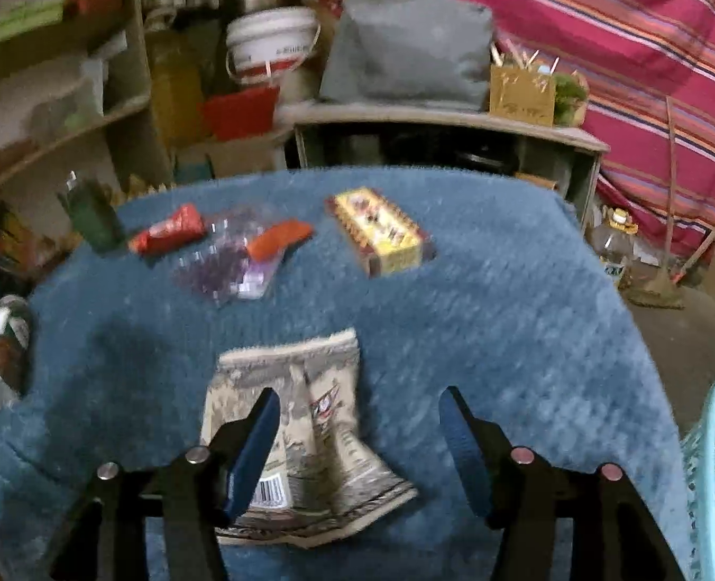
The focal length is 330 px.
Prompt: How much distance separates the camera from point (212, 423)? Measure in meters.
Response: Point (212, 423) sits about 0.149 m away.

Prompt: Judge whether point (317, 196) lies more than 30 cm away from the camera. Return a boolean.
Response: True

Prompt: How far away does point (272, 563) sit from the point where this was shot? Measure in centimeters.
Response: Point (272, 563) sits about 10.2 cm away.

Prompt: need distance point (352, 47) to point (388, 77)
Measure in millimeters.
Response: About 154 mm.

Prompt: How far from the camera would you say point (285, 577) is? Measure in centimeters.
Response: 9.6 cm or so.

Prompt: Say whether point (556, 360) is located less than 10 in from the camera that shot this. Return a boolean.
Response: True

